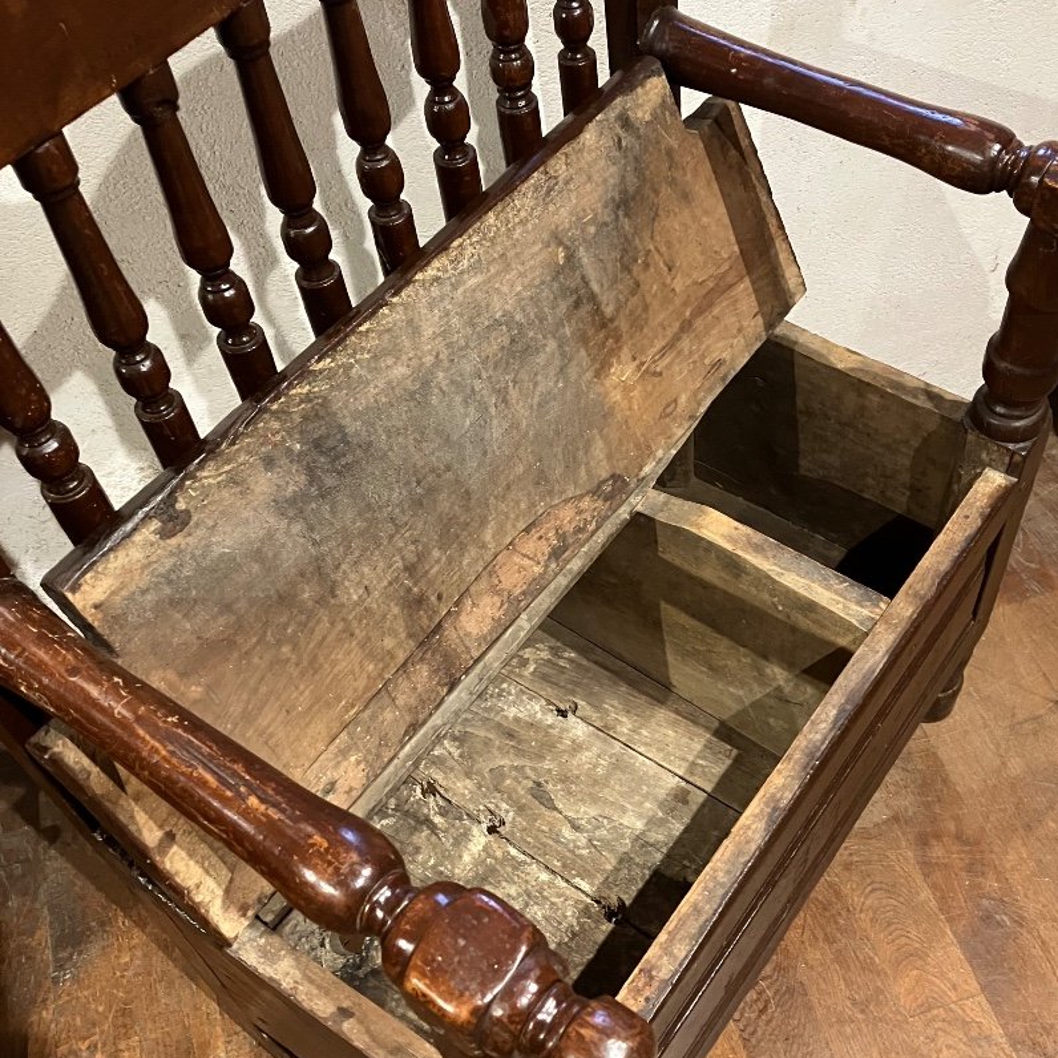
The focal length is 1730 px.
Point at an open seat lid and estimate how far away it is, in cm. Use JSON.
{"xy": [448, 444], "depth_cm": 143.1}
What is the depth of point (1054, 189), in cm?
139.8
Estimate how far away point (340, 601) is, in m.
1.38
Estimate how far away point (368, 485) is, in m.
1.39
